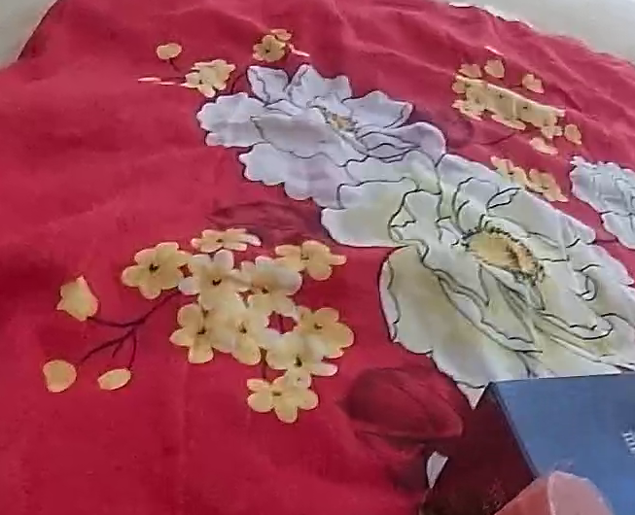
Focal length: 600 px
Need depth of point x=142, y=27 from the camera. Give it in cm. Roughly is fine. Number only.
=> 40
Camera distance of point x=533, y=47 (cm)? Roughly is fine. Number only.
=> 50
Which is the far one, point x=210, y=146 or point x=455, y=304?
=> point x=210, y=146
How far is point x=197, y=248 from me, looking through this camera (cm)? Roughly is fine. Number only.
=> 25
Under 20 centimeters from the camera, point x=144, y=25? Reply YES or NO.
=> NO
